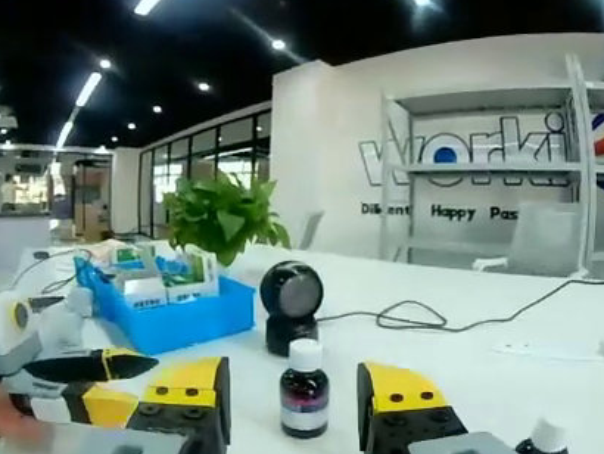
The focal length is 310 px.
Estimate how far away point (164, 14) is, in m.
2.492
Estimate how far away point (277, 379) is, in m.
0.357
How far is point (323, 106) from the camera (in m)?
3.168
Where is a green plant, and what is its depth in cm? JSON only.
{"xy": [221, 214], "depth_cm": 73.1}
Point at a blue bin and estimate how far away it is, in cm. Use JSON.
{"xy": [168, 327], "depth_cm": 40.3}
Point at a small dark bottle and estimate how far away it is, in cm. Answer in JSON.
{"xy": [302, 386], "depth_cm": 24.4}
